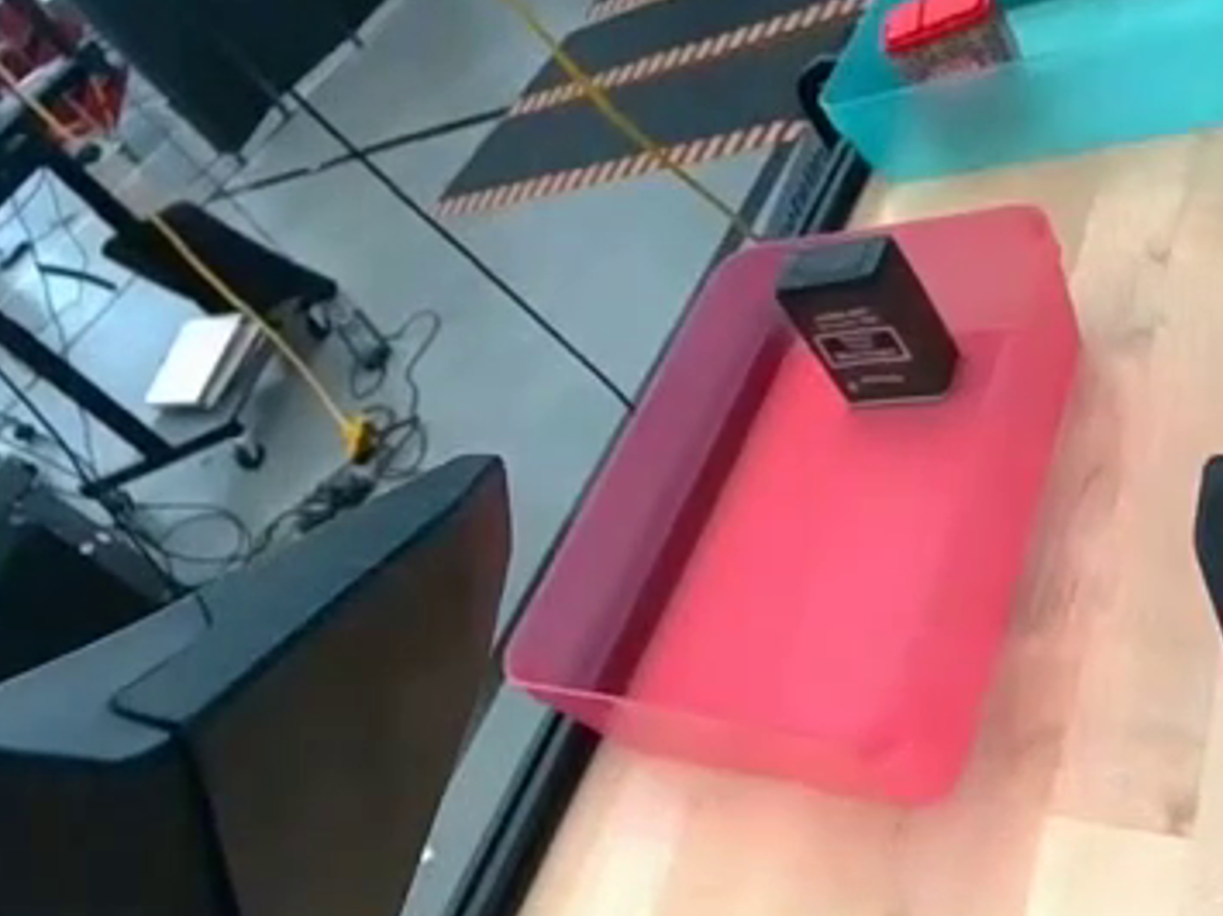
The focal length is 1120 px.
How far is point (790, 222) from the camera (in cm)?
69.3
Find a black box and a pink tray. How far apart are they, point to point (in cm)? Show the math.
Black box: pixel (852, 290), depth ≈ 50.0 cm
Pink tray: pixel (766, 618), depth ≈ 49.0 cm
Difference in the image plane ≈ 14.9 cm
Depth difference = 50.0 − 49.0 = 1.0 cm
Straight-line distance = √(difference in the image plane² + depth difference²) = √(14.9² + 1.0²) = 14.9 cm
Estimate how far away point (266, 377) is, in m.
3.232
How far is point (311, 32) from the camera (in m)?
5.599
